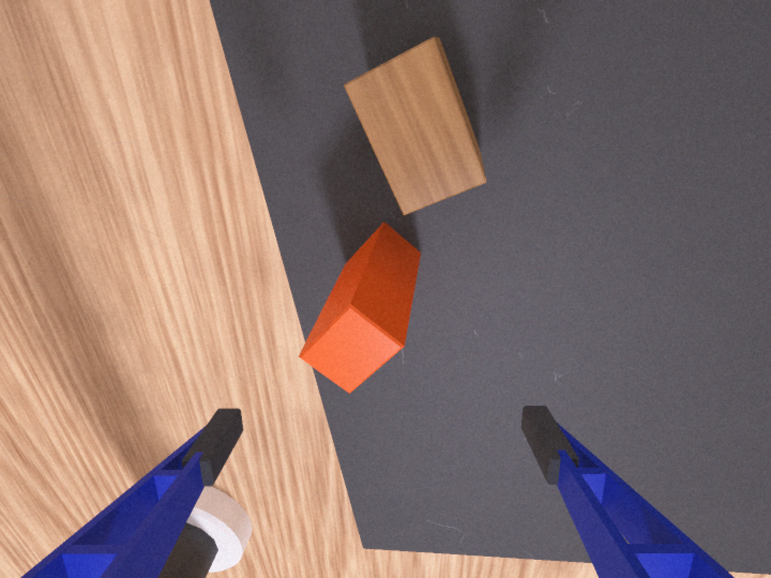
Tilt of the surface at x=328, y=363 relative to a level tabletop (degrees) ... 0
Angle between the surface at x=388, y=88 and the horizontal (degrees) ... 0
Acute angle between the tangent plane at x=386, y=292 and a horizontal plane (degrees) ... 90
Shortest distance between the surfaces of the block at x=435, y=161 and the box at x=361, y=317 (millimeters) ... 24
